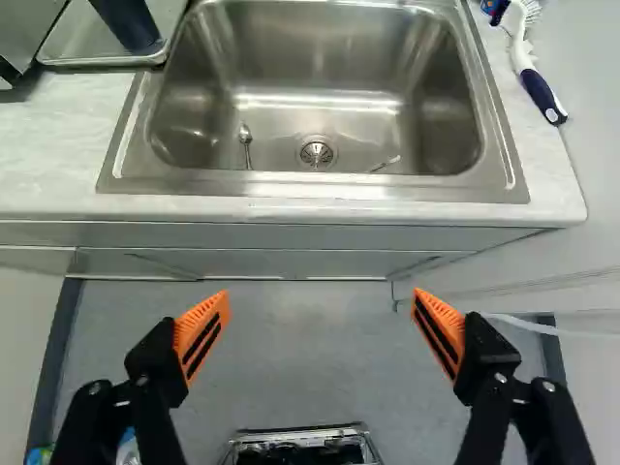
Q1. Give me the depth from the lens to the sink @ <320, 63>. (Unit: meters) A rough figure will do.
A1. 0.57

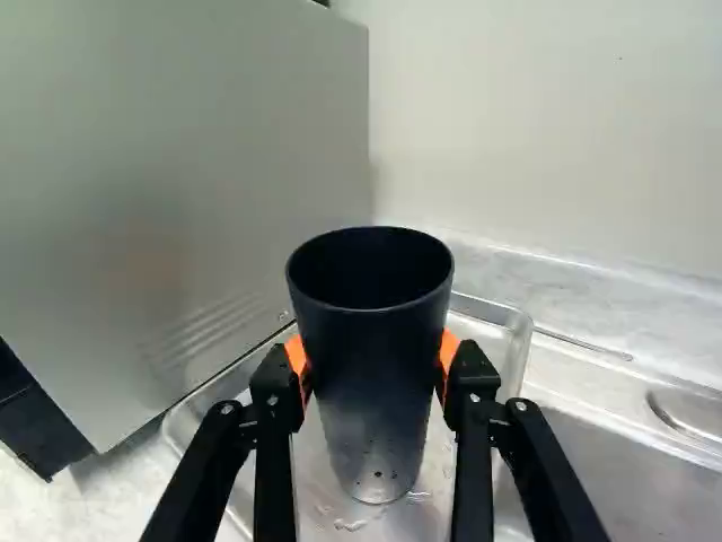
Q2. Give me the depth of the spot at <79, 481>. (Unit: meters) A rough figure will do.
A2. 0.19

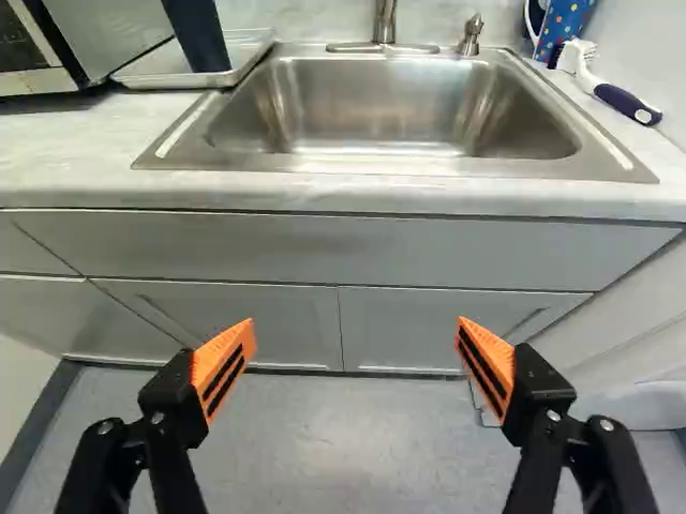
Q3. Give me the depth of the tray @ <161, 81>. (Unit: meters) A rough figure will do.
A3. 0.44

